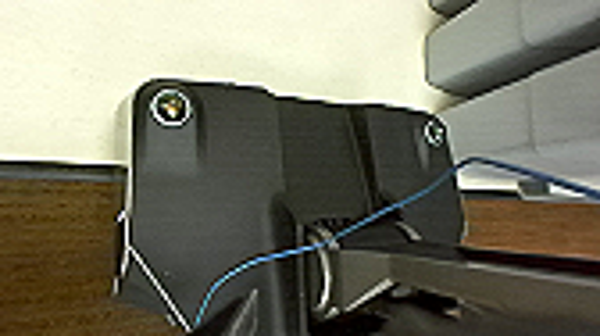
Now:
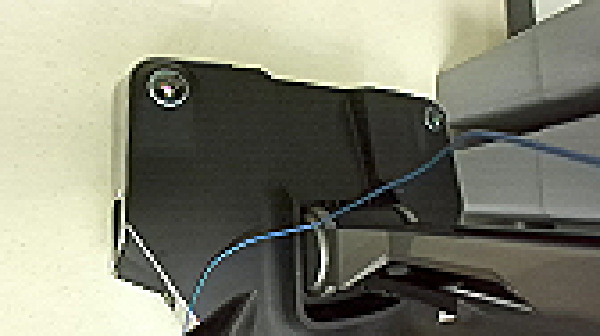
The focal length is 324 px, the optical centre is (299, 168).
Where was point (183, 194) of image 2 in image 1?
[186, 214]
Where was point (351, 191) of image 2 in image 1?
[353, 207]
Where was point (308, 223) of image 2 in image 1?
[311, 244]
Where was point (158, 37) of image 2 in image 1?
[160, 54]
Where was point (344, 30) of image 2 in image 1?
[344, 44]
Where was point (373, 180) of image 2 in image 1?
[375, 195]
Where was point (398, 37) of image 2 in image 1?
[397, 50]
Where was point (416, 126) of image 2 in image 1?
[417, 141]
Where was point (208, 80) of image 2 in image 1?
[211, 98]
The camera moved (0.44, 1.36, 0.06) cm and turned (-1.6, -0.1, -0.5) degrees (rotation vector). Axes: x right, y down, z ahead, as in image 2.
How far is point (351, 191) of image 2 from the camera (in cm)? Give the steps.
Match in image 1: (353, 207)
Lens distortion: small
Without the rotation = (353, 207) rotated by (1.6, 0.1, 0.5) degrees = (353, 198)
Shift in y = 198 - 191 = 7 px, too small to triangulate
Estimated depth ~ 61.2 cm
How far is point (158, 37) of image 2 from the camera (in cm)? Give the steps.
Match in image 1: (160, 54)
Lens distortion: small
Without the rotation = (160, 54) rotated by (1.6, 0.1, 0.5) degrees = (160, 43)
Shift in y = 43 - 37 = 6 px, too small to triangulate
Estimated depth ~ 74.5 cm
